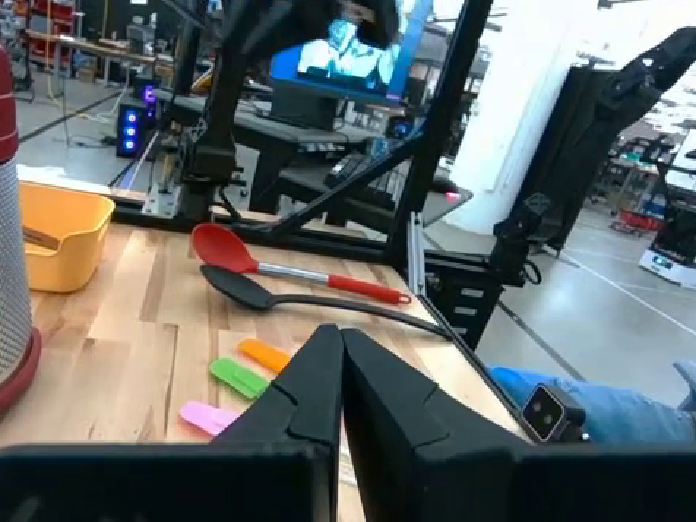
Looking through the wrist camera, on which side of the gripper would you find the red spoon seen at (220, 246): right or left? Answer in JSON.
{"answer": "left"}
From the camera's perspective, if the gripper moves sideways to knock the red spoon seen at (220, 246) aside, is the gripper side closest to the red spoon seen at (220, 246) its left or right? Answer in JSON.
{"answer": "left"}
